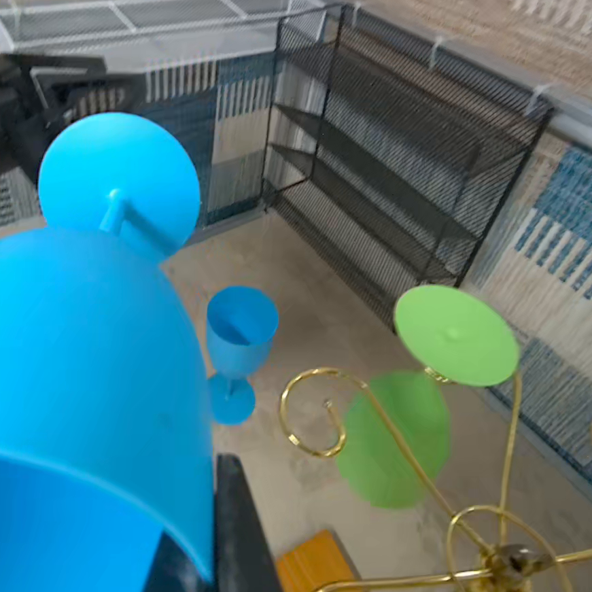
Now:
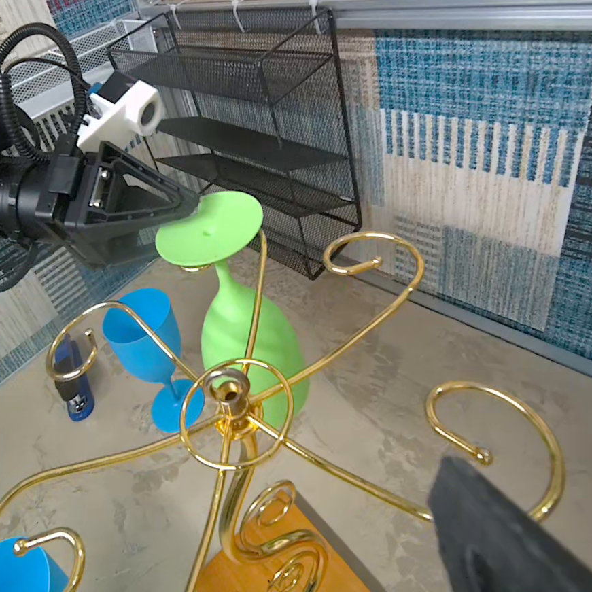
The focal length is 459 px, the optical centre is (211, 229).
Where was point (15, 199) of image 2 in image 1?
moved
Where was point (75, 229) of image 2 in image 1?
moved
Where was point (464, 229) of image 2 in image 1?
[555, 350]
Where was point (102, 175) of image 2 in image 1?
moved
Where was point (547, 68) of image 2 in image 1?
out of view
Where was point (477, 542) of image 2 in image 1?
on the gripper
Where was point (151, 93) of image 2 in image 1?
moved
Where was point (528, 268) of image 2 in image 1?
out of view
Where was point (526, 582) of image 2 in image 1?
on the gripper
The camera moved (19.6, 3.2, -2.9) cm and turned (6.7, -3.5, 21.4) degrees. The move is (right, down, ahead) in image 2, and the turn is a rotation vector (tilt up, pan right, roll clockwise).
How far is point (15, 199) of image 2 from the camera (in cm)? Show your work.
In image 1: it moved, so can't triangulate
Estimated depth ≈ 31.7 cm
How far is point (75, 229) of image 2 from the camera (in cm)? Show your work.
In image 1: it moved, so can't triangulate
Estimated depth ≈ 30.4 cm
